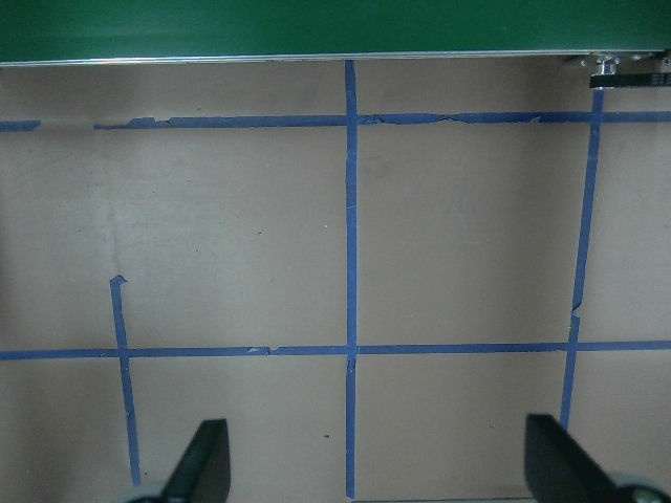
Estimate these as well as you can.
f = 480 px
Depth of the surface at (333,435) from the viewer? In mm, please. 548 millimeters
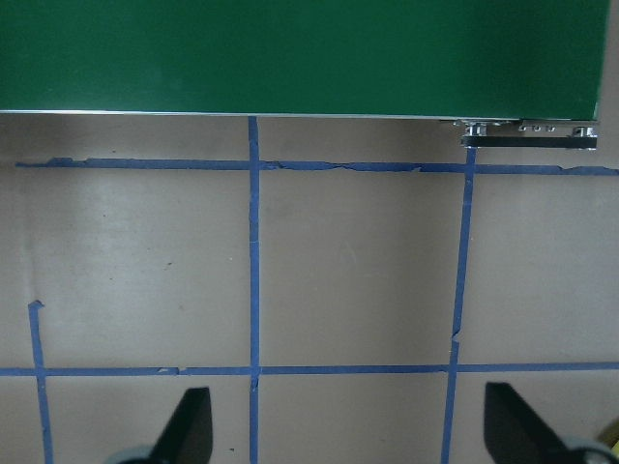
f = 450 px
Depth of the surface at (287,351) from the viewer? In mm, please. 529 millimeters
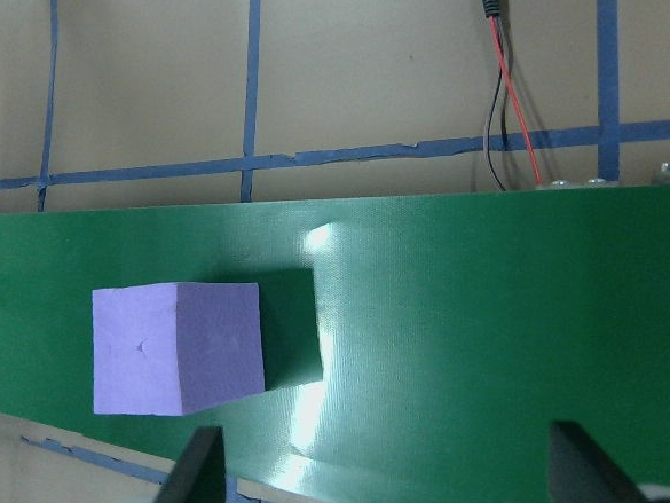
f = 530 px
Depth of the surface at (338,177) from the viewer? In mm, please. 357 millimeters
